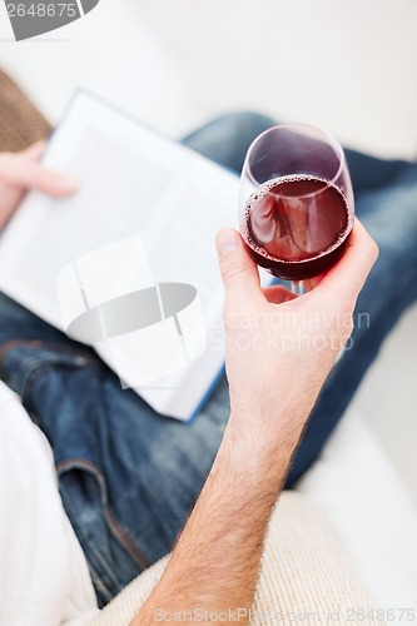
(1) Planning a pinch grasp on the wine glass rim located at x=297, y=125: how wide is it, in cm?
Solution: roughly 6.3 cm
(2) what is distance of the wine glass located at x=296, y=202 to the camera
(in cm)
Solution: roughly 58.7 cm
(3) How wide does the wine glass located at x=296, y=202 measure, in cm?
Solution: roughly 7.7 cm
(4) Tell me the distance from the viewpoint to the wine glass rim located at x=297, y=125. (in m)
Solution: roughly 0.625 m
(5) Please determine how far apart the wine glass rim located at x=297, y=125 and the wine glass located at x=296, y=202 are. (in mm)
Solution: roughly 69 mm
